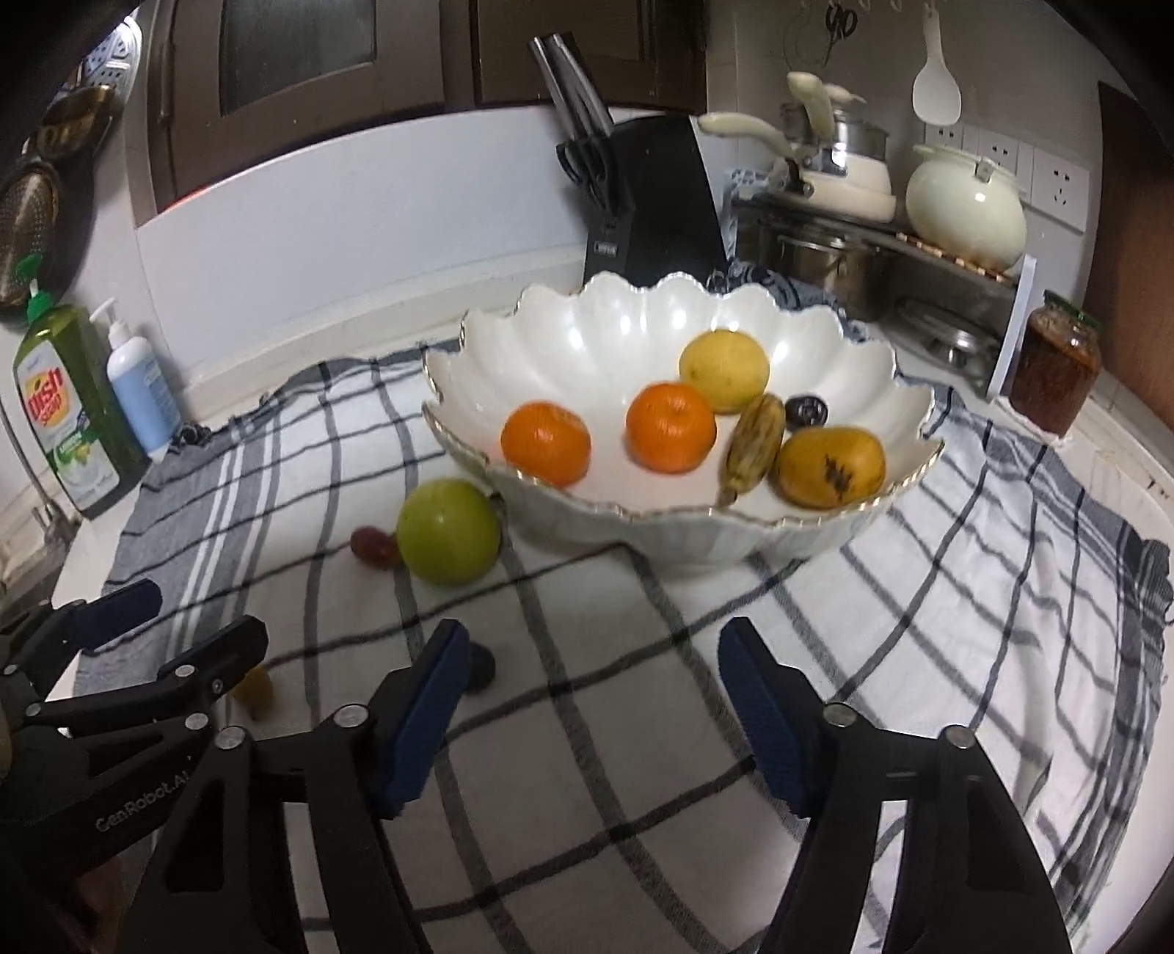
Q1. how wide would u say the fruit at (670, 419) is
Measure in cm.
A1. Something like 4.7 cm.

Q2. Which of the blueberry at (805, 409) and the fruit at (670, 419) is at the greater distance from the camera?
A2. Looks like the blueberry.

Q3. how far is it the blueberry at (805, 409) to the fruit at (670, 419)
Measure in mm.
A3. approx 101 mm

